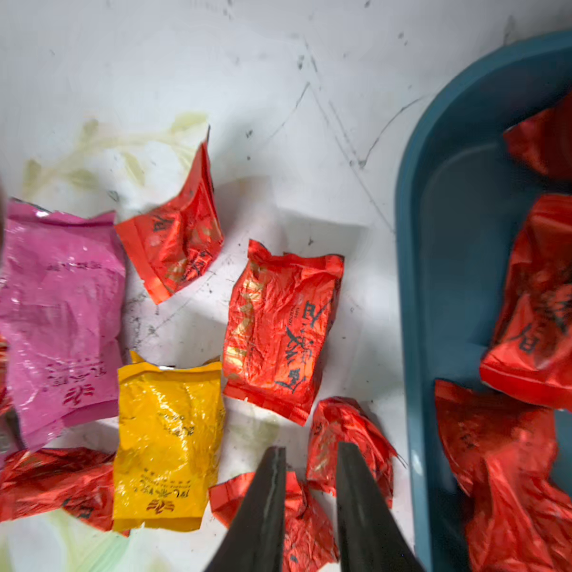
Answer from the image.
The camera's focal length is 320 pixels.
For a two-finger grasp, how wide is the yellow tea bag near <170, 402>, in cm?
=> 6.5 cm
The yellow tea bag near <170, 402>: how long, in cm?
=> 9.8 cm
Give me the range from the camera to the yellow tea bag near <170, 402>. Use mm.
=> 181 mm
